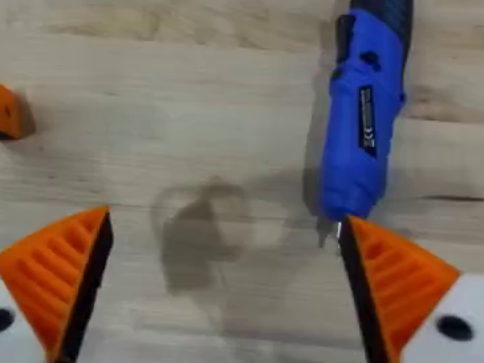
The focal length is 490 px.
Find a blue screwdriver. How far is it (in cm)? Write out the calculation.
Location: (374, 27)
Edges: (331, 87), (405, 95)
Span in pixels = sqrt((405 - 331)^2 + (95 - 87)^2) = 74 px
True span: about 5.3 cm
Distance from the camera = focal length * true span / span in pixels = 490 * 5.3 / 74 = 35.1 cm
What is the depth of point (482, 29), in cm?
37.5
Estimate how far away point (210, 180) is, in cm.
38.2
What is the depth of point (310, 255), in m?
0.377
